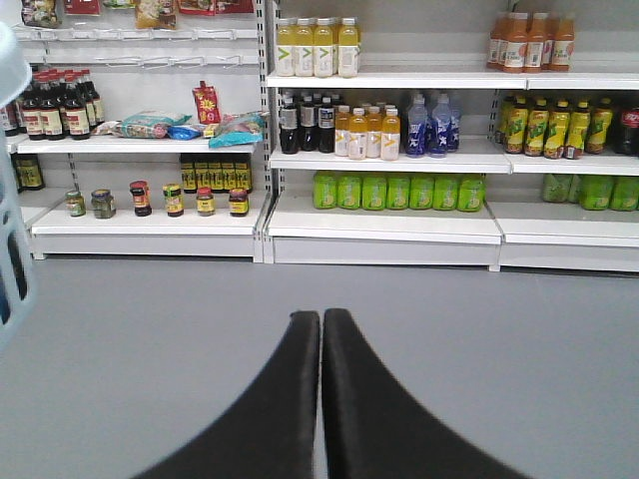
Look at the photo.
How far off is the surface at column 213, row 326 from whoever took this picture?
A. 2.34 m B. 1.19 m C. 3.27 m D. 1.67 m
D.
How far off is the surface at column 511, row 79 from whoever took this picture?
A. 1.70 m B. 2.56 m
A.
How far off is the surface at column 171, row 404 from whoever took this picture?
A. 0.93 m B. 1.36 m
B.
